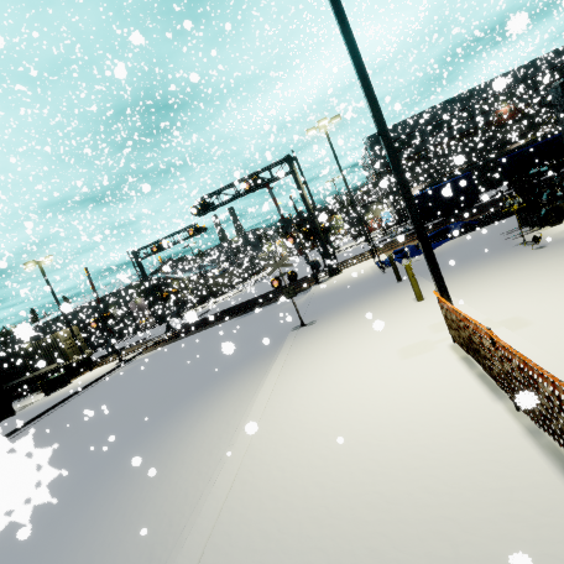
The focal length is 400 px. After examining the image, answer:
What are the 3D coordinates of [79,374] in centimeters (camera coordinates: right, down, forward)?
(-1741, 807, 3369)

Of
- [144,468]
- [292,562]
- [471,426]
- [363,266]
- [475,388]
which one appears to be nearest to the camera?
[292,562]

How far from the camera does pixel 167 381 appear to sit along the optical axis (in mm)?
16876

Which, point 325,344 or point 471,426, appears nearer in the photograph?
point 471,426

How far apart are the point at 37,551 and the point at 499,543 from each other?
24.9 ft

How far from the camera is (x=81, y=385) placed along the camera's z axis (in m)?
26.1

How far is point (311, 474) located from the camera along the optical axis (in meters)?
5.23

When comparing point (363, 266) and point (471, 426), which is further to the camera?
point (363, 266)

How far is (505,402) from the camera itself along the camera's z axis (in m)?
5.05

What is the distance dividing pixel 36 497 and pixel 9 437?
23.6 metres

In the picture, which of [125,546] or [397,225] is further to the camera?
[397,225]

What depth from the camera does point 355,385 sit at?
7566 millimetres

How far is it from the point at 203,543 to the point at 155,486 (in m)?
3.23

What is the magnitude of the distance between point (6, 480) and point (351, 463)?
201 inches

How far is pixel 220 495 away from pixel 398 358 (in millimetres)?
4393

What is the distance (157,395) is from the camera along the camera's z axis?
15.1m

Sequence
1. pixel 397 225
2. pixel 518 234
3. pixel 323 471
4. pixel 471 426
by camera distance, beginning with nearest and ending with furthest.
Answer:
pixel 471 426
pixel 323 471
pixel 518 234
pixel 397 225

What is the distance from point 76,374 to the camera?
33875 millimetres

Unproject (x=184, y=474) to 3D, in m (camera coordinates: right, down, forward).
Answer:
(-1.86, 3.72, 7.41)

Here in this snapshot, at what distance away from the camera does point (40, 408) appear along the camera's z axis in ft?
75.5

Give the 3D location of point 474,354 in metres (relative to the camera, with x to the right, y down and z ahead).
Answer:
(2.99, 1.15, 6.10)

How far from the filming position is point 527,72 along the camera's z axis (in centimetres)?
6157

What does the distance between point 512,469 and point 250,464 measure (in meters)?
3.78
